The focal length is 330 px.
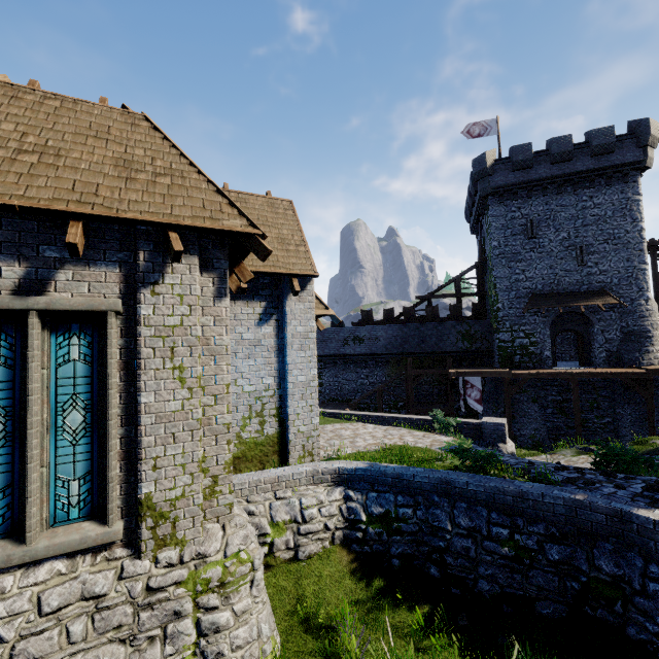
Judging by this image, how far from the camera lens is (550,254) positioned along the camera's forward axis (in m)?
25.0

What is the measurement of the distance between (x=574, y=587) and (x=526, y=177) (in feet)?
90.0

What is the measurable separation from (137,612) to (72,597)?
97 cm

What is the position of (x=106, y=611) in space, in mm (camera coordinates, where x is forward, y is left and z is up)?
(5051, 3417, -4317)

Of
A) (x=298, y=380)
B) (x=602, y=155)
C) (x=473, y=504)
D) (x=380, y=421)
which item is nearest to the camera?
(x=473, y=504)

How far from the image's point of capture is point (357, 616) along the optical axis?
672cm

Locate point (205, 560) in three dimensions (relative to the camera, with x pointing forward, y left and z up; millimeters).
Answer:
(5719, 2153, -4012)

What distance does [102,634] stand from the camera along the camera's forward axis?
16.3 ft

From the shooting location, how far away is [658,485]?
793 cm

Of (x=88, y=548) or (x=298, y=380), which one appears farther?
(x=298, y=380)

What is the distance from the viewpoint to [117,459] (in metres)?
5.52

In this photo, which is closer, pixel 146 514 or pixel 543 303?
pixel 146 514

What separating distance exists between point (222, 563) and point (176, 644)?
3.98 ft

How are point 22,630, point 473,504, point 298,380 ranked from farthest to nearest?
point 298,380, point 473,504, point 22,630

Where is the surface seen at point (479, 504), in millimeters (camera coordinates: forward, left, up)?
(7164, -3257, -3795)

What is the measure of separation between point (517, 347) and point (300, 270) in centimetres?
2214

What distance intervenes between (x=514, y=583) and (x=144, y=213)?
9684mm

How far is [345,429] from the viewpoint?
14664 mm

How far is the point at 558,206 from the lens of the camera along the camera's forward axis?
2495 centimetres

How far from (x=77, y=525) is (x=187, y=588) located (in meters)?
2.06

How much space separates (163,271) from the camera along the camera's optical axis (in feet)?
19.1

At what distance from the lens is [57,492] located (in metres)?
5.26
